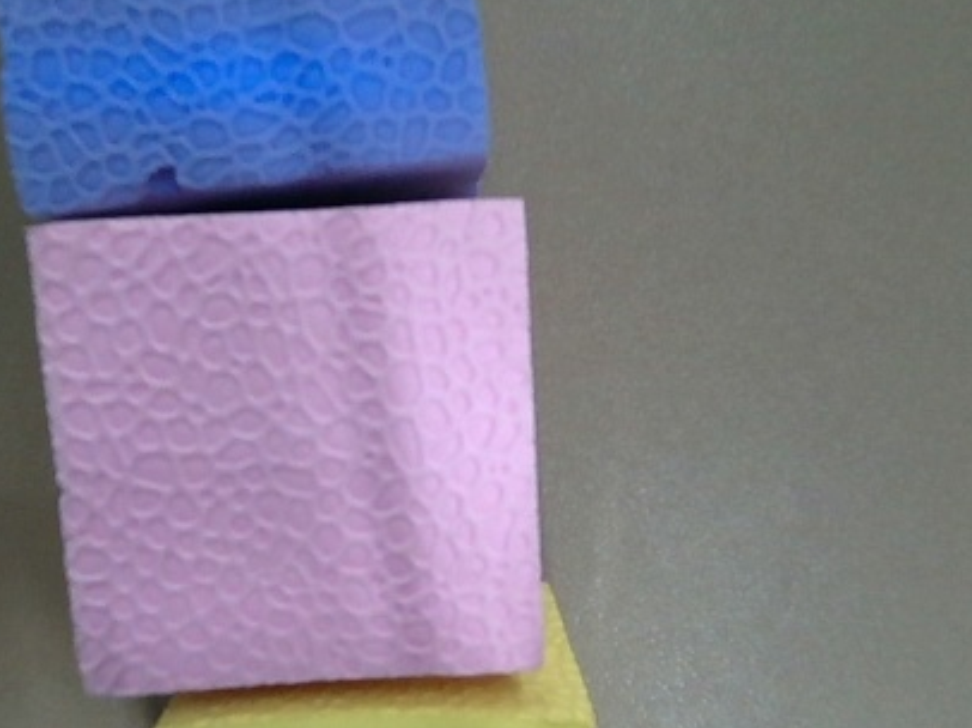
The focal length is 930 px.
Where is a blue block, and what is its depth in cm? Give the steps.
Pixel: (214, 51)
Endpoints: (4, 57), (479, 32)
Apparent size = √((479 − 4)² + (57 − 32)²) = 476 px
Physical size ≈ 5.5 cm
Depth = focal length × physical size / apparent size = 930 × 5.5 / 476 = 10.7 cm
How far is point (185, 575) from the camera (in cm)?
10.9
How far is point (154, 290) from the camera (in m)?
0.105
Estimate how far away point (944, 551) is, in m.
0.183
